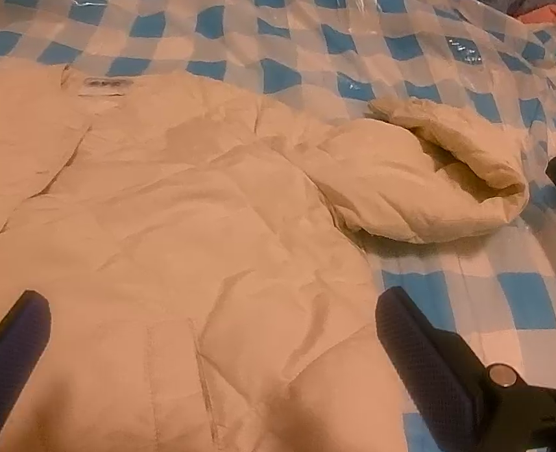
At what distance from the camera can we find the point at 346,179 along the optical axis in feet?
1.081

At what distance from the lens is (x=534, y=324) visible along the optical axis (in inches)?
10.32

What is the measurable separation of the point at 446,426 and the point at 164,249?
21.7 centimetres

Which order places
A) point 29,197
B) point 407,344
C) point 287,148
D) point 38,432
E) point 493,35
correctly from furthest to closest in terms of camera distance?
1. point 493,35
2. point 287,148
3. point 29,197
4. point 38,432
5. point 407,344

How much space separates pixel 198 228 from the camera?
277 millimetres

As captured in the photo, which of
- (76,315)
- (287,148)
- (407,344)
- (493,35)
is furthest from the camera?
(493,35)

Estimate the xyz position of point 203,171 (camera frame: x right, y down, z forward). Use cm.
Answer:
(-6.1, -4.5, 32.7)

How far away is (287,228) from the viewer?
29.0cm

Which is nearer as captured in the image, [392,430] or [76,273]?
[392,430]

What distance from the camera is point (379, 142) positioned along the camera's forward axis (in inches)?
15.18

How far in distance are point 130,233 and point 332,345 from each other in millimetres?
155

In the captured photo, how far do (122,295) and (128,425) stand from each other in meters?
0.083

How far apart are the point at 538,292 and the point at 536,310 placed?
0.069 ft

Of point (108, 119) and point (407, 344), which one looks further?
point (108, 119)

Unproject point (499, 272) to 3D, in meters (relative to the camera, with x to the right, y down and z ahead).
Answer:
(0.185, 0.042, 0.297)

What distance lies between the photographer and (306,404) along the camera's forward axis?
0.633ft

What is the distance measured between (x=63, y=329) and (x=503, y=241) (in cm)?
35.1

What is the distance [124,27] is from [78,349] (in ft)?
1.680

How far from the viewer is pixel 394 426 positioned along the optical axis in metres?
0.184

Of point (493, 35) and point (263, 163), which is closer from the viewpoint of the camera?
point (263, 163)

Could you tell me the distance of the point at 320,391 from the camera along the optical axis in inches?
7.85

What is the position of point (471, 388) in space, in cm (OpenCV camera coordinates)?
(4.2, 3.5, 7.4)

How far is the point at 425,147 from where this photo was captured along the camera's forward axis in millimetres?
378
